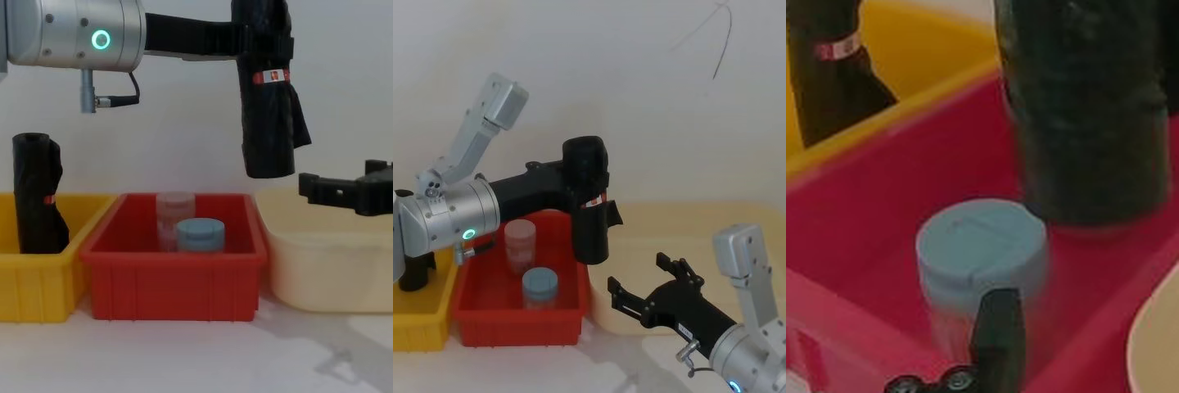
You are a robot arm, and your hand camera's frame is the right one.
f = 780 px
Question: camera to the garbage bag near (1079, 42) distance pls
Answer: 180 millimeters

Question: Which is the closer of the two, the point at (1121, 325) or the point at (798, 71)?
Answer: The point at (1121, 325)

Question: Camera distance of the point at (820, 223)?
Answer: 391 millimeters

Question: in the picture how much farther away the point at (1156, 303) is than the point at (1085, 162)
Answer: 80 millimeters

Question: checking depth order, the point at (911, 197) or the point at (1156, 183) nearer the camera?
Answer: The point at (1156, 183)

